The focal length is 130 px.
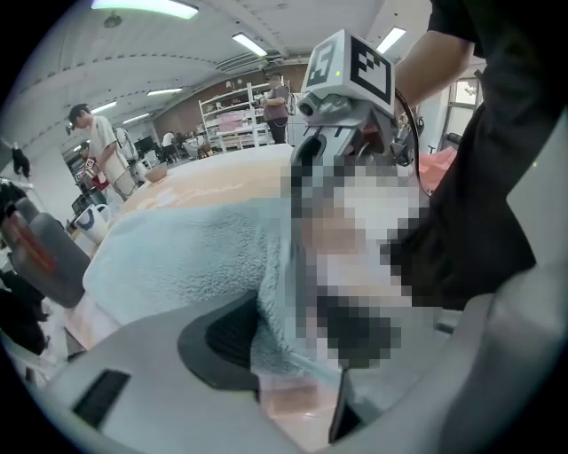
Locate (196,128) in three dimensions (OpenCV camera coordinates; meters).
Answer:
(-3.327, -3.600, 3.799)

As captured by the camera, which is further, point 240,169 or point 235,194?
point 240,169

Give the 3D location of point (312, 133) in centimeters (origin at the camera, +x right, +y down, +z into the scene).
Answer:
(3.3, -11.1, 14.3)

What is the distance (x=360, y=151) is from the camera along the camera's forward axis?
118mm

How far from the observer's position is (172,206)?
0.25m

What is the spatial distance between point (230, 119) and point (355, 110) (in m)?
2.69

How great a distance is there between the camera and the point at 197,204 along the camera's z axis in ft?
0.79

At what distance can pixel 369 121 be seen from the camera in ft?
0.29

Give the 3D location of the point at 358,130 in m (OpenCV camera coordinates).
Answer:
(0.064, -0.084, 0.096)

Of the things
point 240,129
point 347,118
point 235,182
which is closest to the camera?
point 347,118

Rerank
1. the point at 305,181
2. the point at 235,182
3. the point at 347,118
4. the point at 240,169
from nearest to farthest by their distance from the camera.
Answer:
the point at 347,118, the point at 305,181, the point at 235,182, the point at 240,169

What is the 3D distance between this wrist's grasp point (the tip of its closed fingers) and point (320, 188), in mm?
96

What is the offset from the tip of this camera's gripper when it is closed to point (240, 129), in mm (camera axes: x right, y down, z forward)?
(-774, -1687, 1831)

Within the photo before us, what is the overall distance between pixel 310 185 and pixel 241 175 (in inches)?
9.76

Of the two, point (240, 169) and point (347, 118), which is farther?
point (240, 169)

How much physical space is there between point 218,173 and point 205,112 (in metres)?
5.47

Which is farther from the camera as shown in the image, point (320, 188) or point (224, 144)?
point (224, 144)

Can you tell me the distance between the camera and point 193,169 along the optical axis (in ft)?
1.39

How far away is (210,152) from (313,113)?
2610 mm

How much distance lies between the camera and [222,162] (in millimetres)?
432

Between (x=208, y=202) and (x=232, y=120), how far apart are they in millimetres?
2538

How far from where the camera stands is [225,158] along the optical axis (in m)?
0.47

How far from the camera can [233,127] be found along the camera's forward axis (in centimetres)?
194.4

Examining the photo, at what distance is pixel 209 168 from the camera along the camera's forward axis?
40.6cm

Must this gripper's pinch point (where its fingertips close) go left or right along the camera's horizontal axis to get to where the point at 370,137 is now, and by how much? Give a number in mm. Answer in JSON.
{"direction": "right", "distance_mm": 76}
